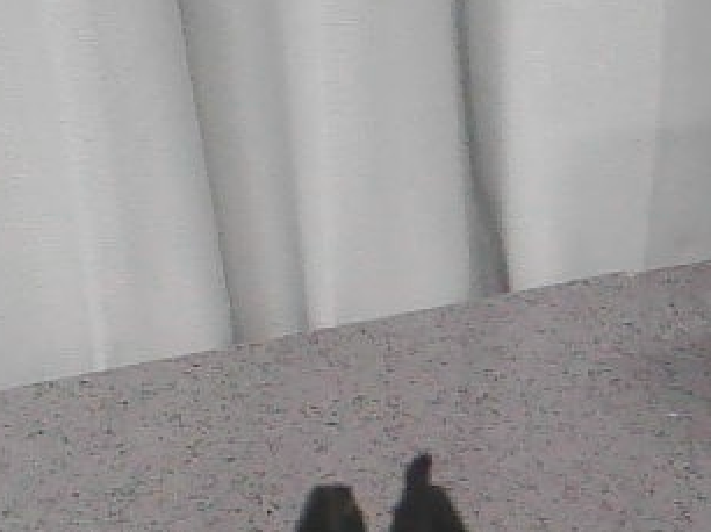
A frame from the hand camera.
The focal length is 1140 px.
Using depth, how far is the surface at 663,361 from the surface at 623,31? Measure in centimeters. It comes to 16.3 centimeters.
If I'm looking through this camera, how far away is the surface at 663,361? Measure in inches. Roughly 22.0 inches from the viewpoint.
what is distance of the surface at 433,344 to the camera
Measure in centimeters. It's 57.9 centimeters away.
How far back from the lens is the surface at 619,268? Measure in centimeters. The camera is 63.4 centimeters from the surface at 619,268.
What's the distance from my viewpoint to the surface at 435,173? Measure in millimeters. About 586 millimeters from the camera.
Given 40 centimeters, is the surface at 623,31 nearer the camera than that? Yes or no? no
